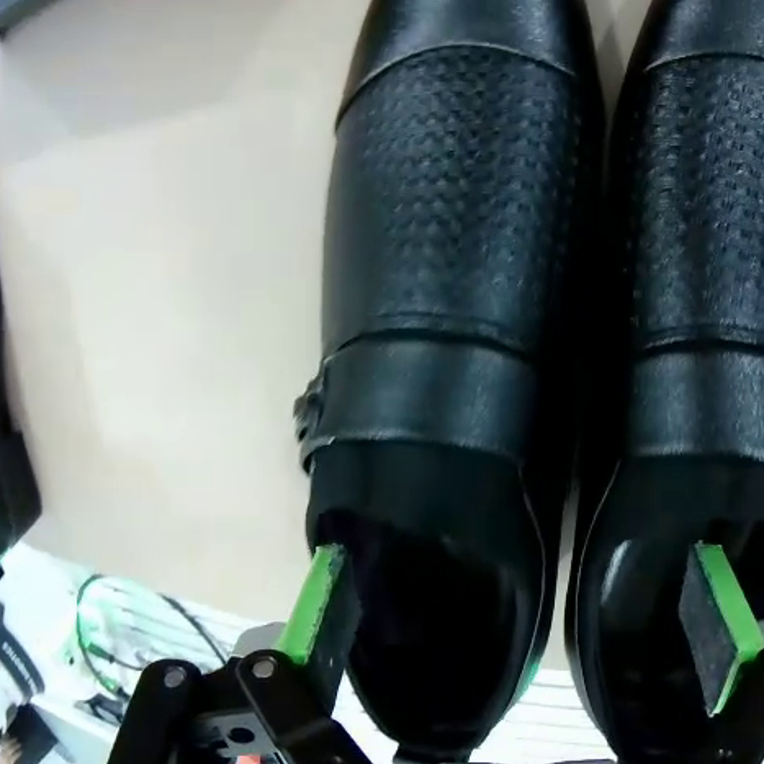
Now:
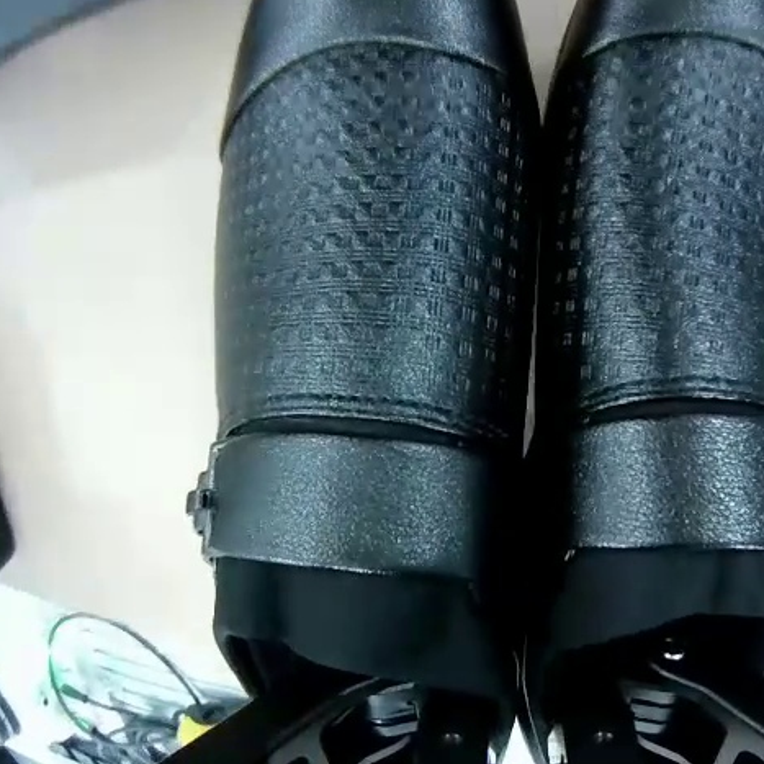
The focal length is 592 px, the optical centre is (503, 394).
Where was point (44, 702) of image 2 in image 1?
[70, 661]
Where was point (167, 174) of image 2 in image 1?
[210, 117]
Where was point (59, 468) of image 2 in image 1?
[89, 427]
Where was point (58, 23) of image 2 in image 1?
out of view
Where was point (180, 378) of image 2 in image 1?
[219, 334]
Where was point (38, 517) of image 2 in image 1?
[66, 477]
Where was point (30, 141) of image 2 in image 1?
[63, 86]
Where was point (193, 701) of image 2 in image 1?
[222, 663]
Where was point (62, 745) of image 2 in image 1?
[87, 703]
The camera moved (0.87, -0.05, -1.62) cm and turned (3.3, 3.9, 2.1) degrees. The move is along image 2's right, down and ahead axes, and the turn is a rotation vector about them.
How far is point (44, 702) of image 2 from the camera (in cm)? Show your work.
Match in image 1: (70, 661)
Lens distortion: too large to triangulate
Depth ≈ 44.9 cm
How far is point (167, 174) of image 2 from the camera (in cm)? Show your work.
Match in image 1: (210, 117)
Lens distortion: too large to triangulate
Depth ≈ 19.9 cm
